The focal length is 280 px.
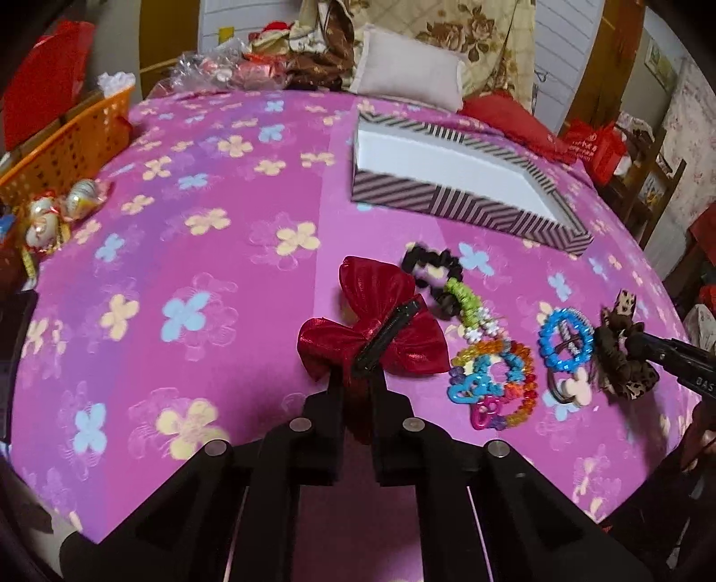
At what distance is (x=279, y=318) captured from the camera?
171mm

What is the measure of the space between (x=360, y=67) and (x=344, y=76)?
0.07 metres

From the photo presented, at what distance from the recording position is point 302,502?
0.359ft

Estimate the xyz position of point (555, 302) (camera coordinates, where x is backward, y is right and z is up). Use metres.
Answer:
(-0.225, 0.198, -0.002)

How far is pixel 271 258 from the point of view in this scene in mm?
200

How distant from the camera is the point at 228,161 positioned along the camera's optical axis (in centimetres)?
28.1

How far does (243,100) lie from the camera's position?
0.47 m

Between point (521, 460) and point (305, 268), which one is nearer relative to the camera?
point (521, 460)

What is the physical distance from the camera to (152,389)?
126 millimetres

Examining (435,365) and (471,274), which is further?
(471,274)

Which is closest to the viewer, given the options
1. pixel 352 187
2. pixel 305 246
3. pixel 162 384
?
pixel 162 384

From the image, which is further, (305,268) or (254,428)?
(305,268)

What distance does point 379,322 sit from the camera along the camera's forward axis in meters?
0.14

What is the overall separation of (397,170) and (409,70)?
29.02 inches

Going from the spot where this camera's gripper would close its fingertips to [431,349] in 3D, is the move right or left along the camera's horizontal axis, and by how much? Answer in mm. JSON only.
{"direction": "right", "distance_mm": 39}

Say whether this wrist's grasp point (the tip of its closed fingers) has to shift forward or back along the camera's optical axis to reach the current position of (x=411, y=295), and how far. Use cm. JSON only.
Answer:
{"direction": "forward", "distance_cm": 2.2}

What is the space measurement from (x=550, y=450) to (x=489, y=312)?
12.0cm

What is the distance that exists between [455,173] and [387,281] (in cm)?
28.7

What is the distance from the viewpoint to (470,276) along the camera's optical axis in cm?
22.3

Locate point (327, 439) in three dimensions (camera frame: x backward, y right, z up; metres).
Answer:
(-0.074, -0.009, -0.041)

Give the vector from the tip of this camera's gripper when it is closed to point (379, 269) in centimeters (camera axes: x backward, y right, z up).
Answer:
(-2.2, 1.2, 5.2)

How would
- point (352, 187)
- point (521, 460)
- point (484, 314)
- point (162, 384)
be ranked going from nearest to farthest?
point (521, 460), point (162, 384), point (484, 314), point (352, 187)

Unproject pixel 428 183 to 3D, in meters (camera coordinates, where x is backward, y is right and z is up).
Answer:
(-0.232, 0.064, 0.108)

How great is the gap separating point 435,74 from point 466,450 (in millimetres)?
1078

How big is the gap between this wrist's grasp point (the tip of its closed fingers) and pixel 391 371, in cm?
3.8

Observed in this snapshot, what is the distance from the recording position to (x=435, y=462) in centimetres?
6.0

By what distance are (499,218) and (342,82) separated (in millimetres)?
809
